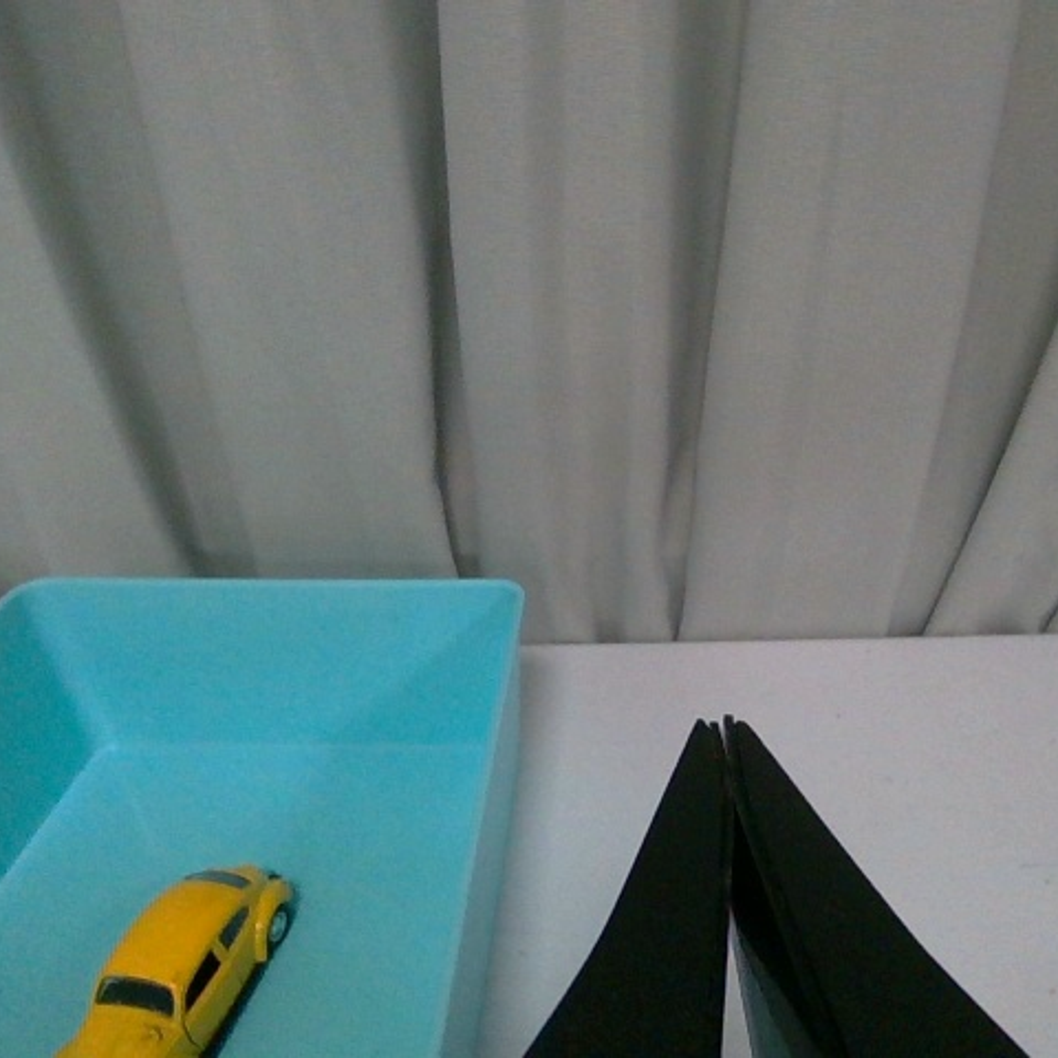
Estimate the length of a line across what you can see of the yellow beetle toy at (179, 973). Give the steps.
Physical span ≈ 4.8 cm
Edges: (124, 937), (235, 1009)
Span in pixels = √((235 - 124)² + (1009 - 937)²) = 132 px
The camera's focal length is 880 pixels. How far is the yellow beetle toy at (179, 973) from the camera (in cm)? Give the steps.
Depth = focal length × physical span / span in pixels = 880 × 4.8 / 132 = 32.0 cm
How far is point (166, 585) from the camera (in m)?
0.403
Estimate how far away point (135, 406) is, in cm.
42.1
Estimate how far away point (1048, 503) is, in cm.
47.1
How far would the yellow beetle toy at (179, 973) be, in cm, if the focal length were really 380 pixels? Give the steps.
Depth = focal length × physical span / span in pixels = 380 × 4.8 / 132 = 13.8 cm
